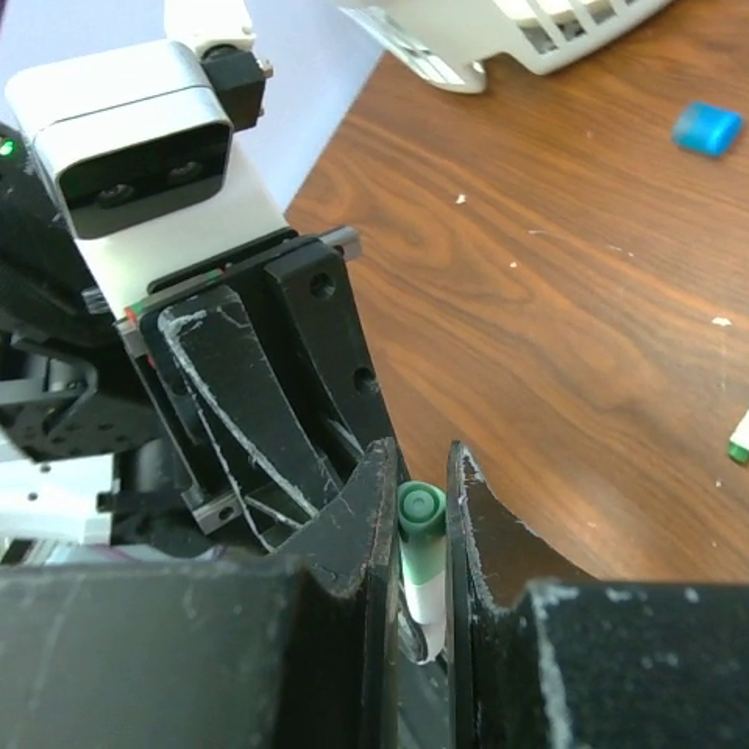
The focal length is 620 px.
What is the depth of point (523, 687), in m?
0.03
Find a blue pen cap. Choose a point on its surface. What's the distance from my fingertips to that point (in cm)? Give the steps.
Where the fingertips would meet: pixel (423, 458), depth ~ 14.9 cm
Blue pen cap: pixel (706, 128), depth ~ 35.2 cm
Forward = object depth - fingertip depth = 35.2 - 14.9 = 20.3 cm
Right of the fingertips ~ 16.2 cm
Down from the fingertips ~ -16.6 cm
Distance = sqrt(forward**2 + right**2 + down**2) = sqrt(20.3**2 + 16.2**2 + (-16.6)**2) = 30.8 cm
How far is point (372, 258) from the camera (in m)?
0.54
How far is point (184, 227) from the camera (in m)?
0.18
